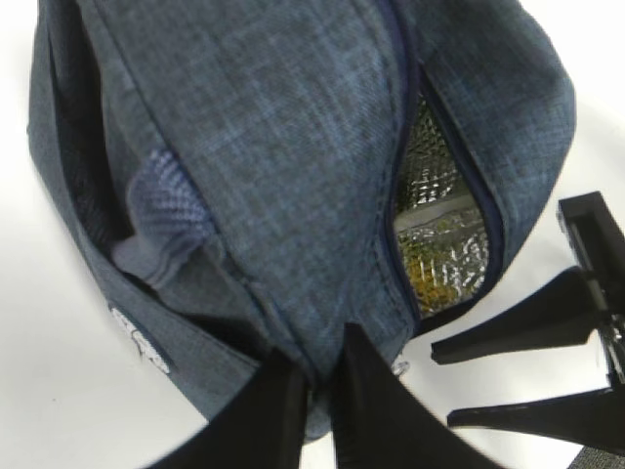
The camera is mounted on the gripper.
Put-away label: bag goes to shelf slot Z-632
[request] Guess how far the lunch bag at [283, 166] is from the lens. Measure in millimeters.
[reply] 95
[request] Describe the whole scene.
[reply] A fabric item with a shiny silvery lining fills much of the view and rests on a pale surface. Dark gripper parts reach in from the right side and the bottom edge.
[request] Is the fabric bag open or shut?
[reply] The fabric bag is open, with its shiny lining showing.
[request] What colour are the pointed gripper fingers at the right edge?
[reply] The pointed gripper fingers are black.
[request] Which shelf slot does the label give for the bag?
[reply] The label gives shelf slot Z-632 for the bag.
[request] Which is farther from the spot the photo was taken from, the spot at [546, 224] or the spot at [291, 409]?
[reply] spot at [546, 224]
